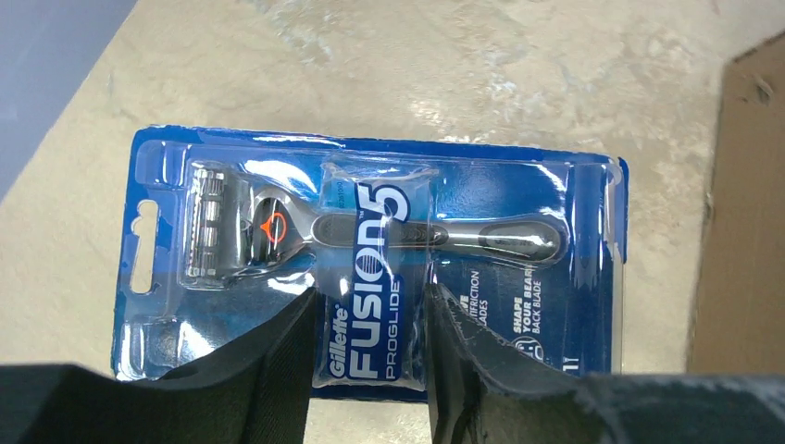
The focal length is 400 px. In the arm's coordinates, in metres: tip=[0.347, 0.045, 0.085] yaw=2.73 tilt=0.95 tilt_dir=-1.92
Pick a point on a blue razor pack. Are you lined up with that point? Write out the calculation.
Blue razor pack: at (361, 217)
Spot straight below the gripper: (377, 290)
Gap right in the picture ≈ -0.004 m
Gap up in the picture ≈ 0.026 m
Picture right, in the arm's axes = (cos(yaw), sin(yaw)) = (cos(2.73), sin(2.73)) = (-0.916, 0.400)
Picture up, in the arm's axes = (-sin(yaw), cos(yaw)) = (-0.400, -0.916)
Move = gap right × picture right + gap up × picture up = -0.004 × (-0.916, 0.400) + 0.026 × (-0.400, -0.916) = (-0.007, -0.025) m
Goal = tip + move = (0.347, 0.045) + (-0.007, -0.025) = (0.340, 0.020) m
Distance to move = √((-0.007)² + (-0.025)²) = 0.026 m
Lined up (within 0.02 m)? 0.026 ≥ 0.02, so no
